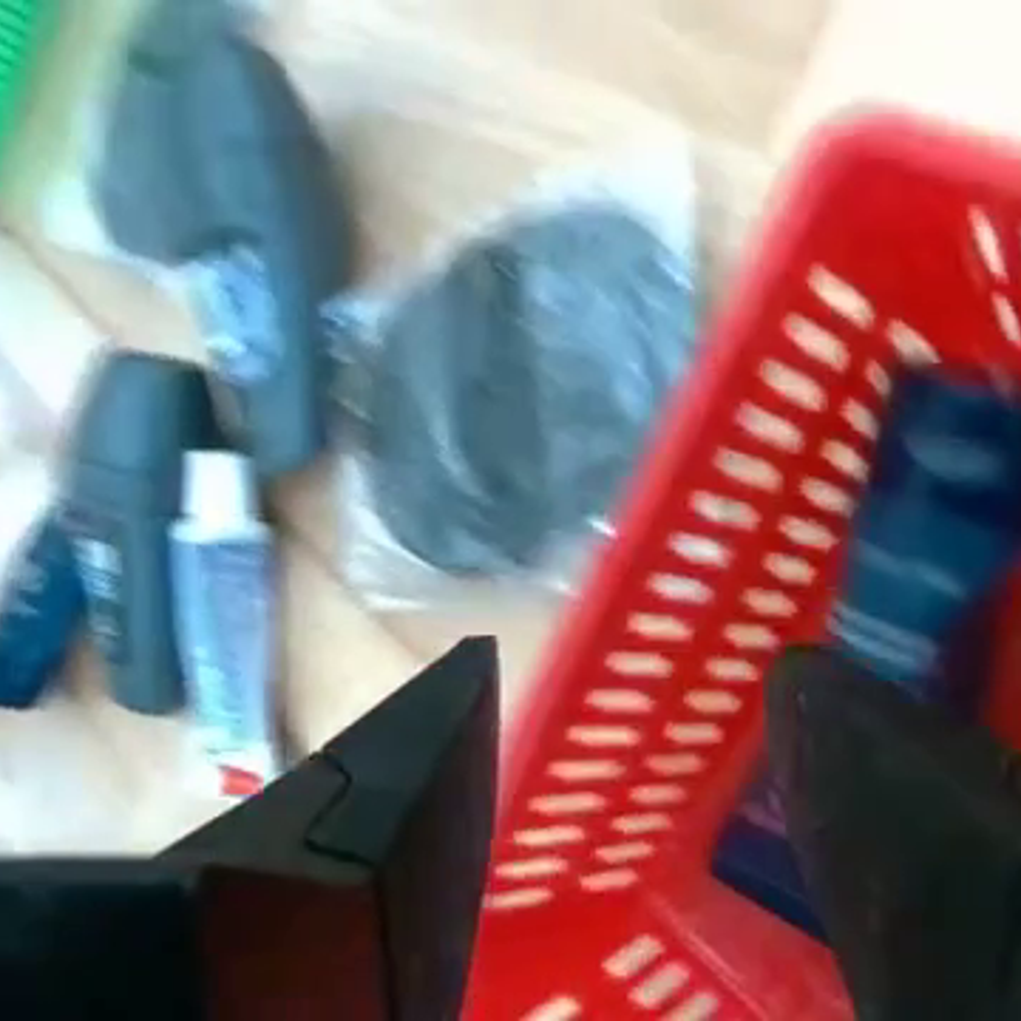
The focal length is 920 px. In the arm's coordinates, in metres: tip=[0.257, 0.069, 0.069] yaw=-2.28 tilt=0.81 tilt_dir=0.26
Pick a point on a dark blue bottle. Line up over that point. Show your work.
Dark blue bottle: at (928, 540)
Where the gripper would land: (860, 644)
Offset right in the image ≈ 0.020 m
Offset up in the image ≈ 0.017 m
Image right, in the arm's axes = (cos(yaw), sin(yaw)) = (cos(-2.28), sin(-2.28)) = (-0.651, -0.759)
Image up, in the arm's axes = (-sin(yaw), cos(yaw)) = (0.759, -0.651)
Move = offset right × image right + offset up × image up = 0.020 × (-0.651, -0.759) + 0.017 × (0.759, -0.651) = (0.000, -0.026) m
Target = tip + move = (0.257, 0.069) + (0.000, -0.026) = (0.257, 0.043) m
Length of the move = √(0.000² + (-0.026)²) = 0.026 m
Already lined up (within 0.02 m)? 0.026 ≥ 0.02, so no
